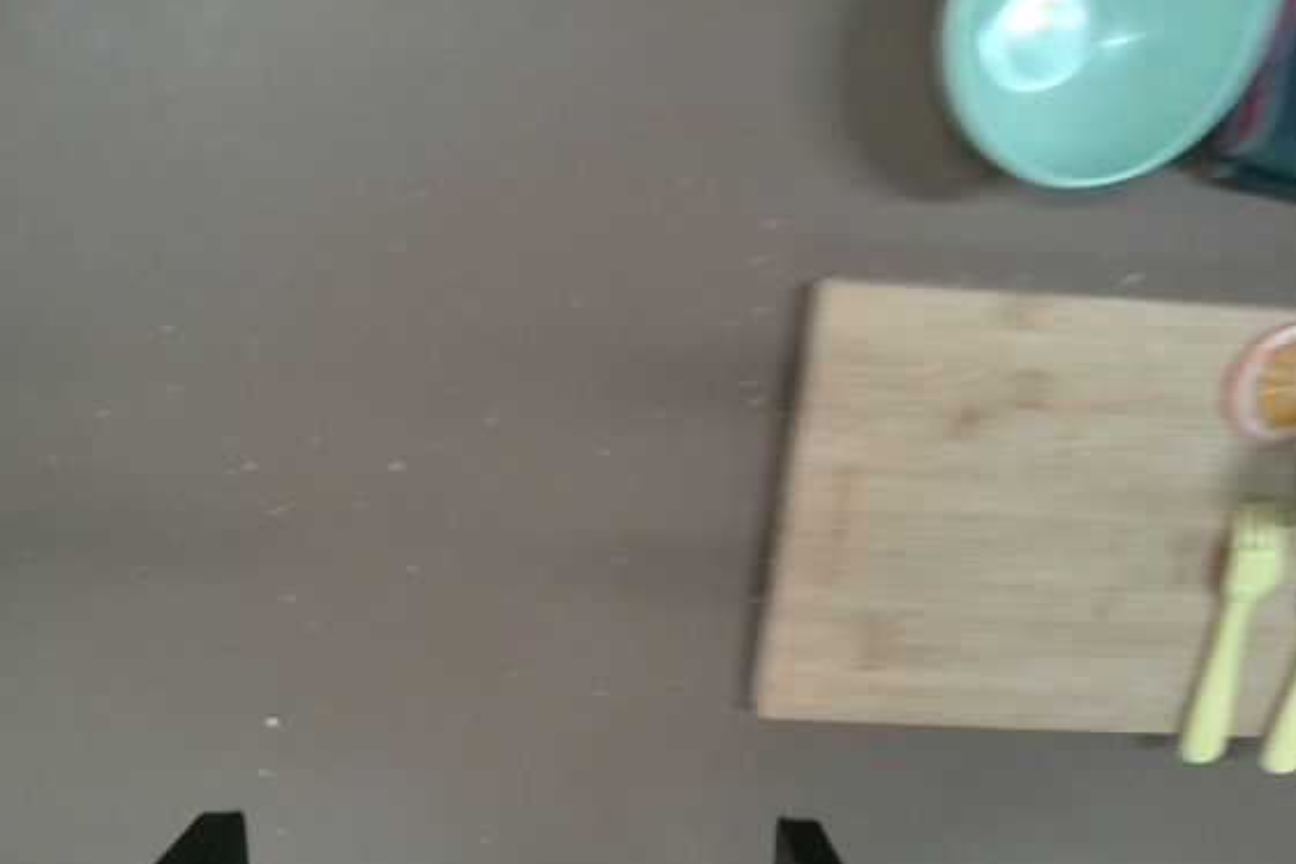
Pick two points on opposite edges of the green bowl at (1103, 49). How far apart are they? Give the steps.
Real size: about 11.9 cm
Edge pixels: (939, 72), (1253, 72)
Size in the image = 1253 - 939 = 314 px
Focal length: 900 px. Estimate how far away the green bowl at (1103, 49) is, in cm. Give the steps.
Depth = focal length * real size / size in the image = 900 * 11.9 / 314 = 34.1 cm
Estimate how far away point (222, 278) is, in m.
0.420
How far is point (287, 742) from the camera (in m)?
0.517
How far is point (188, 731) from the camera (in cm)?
51.4
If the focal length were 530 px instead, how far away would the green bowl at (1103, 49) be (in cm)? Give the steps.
Depth = focal length * real size / size in the image = 530 * 11.9 / 314 = 20.1 cm
